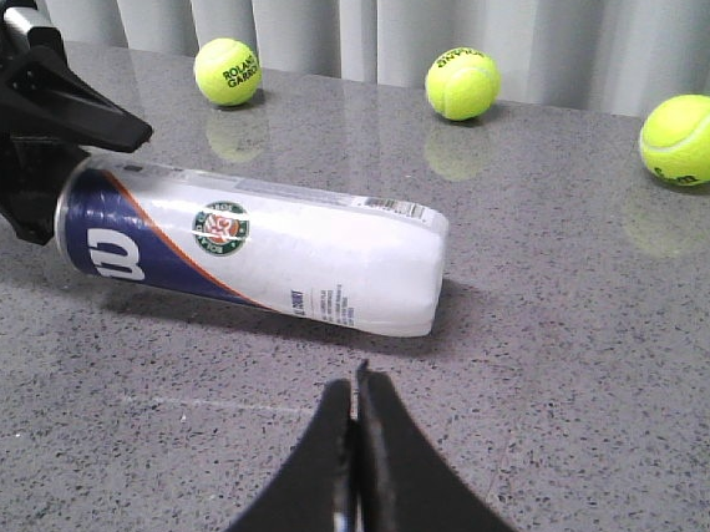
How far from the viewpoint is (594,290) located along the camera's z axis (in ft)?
1.241

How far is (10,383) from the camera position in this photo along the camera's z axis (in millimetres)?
330

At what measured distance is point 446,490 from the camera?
7.6 centimetres

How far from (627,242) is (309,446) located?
386 millimetres

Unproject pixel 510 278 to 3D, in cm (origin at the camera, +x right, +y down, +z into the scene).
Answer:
(9.8, 0.8, 39.2)

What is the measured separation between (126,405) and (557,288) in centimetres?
25.7

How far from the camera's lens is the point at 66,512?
10.47 inches

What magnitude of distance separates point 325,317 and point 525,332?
11.7 centimetres

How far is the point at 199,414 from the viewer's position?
12.13 inches

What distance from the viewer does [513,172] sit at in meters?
0.511

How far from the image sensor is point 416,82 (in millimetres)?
691

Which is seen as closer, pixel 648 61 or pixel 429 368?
pixel 429 368

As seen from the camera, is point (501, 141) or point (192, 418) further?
point (501, 141)

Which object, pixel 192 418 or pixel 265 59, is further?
pixel 265 59

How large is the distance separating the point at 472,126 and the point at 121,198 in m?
0.373

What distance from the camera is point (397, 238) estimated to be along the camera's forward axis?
0.299 meters

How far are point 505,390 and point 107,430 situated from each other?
0.198 m

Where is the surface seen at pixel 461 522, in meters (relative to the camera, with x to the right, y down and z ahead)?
(0.012, 0.028, 0.069)

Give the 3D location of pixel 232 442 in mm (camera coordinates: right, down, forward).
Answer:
(-58, 84, 293)

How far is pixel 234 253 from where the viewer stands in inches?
12.18

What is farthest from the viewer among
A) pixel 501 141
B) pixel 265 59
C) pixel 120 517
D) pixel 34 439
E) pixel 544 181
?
pixel 265 59

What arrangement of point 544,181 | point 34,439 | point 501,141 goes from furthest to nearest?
point 501,141, point 544,181, point 34,439

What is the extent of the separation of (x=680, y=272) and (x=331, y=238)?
234mm
